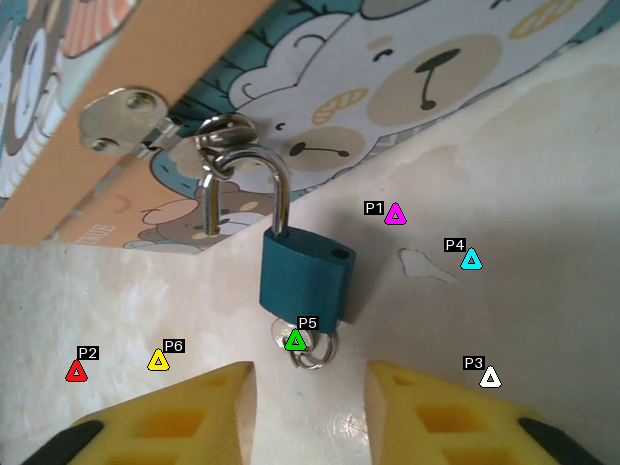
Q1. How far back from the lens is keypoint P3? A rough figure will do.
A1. around 3 inches

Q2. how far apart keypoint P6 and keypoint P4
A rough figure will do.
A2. around 6 inches

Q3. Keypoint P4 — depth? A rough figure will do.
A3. around 3 inches

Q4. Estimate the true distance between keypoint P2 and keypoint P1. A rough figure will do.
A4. around 9 inches

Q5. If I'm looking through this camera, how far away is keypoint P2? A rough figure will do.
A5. around 10 inches

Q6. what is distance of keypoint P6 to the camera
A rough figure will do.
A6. around 7 inches

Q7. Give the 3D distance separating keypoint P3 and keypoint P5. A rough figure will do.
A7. around 2 inches

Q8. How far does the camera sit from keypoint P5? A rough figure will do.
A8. around 5 inches

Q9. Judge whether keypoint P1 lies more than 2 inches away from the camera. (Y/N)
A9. Y

